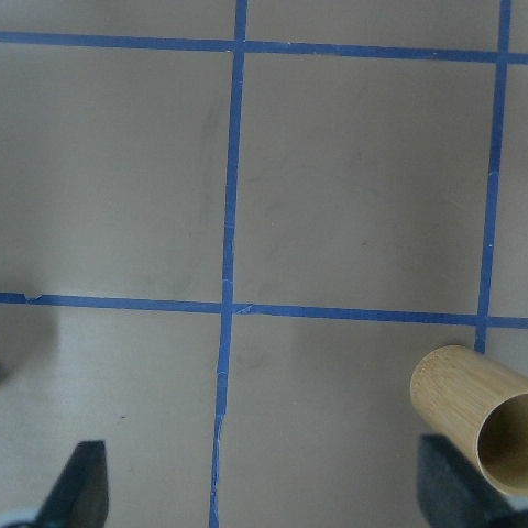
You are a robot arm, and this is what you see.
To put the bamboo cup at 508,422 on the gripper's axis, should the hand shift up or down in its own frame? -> Down
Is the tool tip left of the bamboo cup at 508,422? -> Yes
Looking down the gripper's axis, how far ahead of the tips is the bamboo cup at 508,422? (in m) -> 0.268 metres
